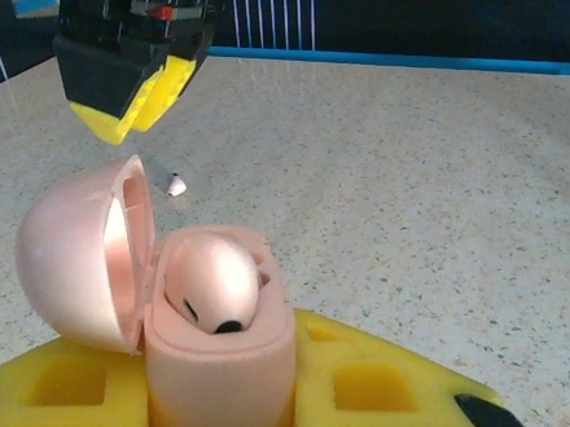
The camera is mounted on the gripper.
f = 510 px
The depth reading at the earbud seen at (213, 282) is 6.5 centimeters.
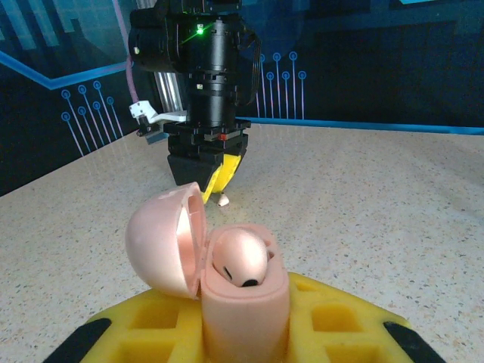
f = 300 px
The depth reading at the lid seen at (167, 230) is 6.1 centimeters.
